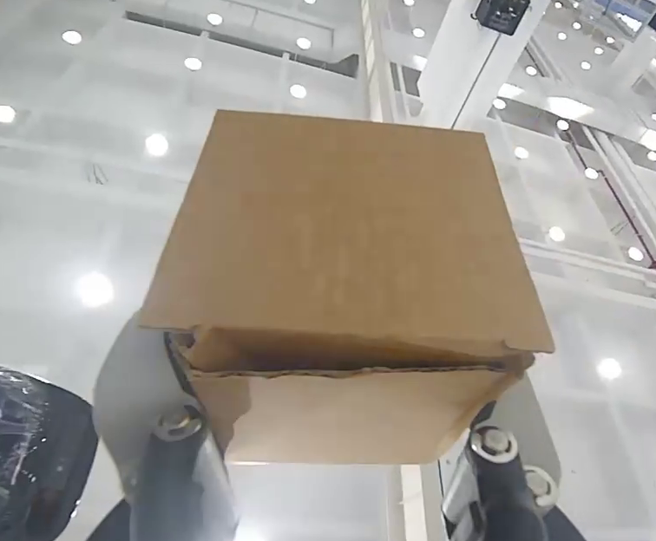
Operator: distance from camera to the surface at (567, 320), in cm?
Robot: About 598 cm
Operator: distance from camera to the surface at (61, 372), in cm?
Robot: About 442 cm
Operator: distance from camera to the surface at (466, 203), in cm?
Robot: About 10 cm
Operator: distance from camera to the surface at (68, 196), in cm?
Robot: About 563 cm
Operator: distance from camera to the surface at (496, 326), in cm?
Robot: About 8 cm
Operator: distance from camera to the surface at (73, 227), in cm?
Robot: About 541 cm
